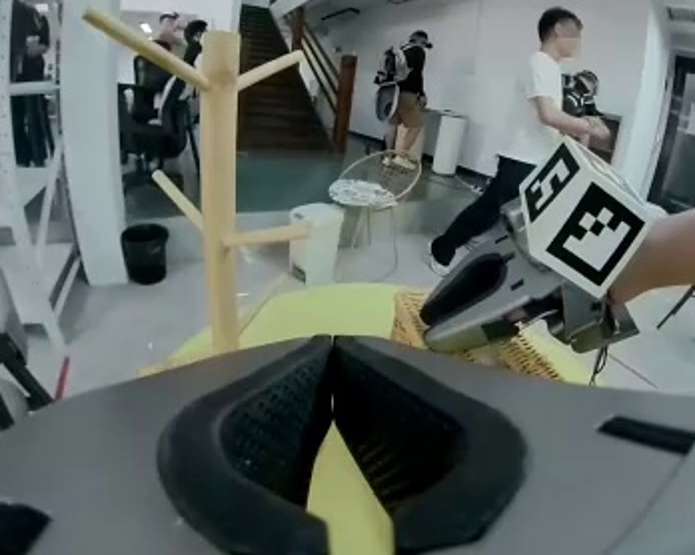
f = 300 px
In the real scene, point <116, 274> and point <184, 100> are separated by 1.25 m, point to point.
In the real scene, point <274, 114> and point <398, 8> are separated by 2.58 m, point to point.
In the real scene, point <188, 166> and point <156, 200> are separated by 0.74 m, point to point.
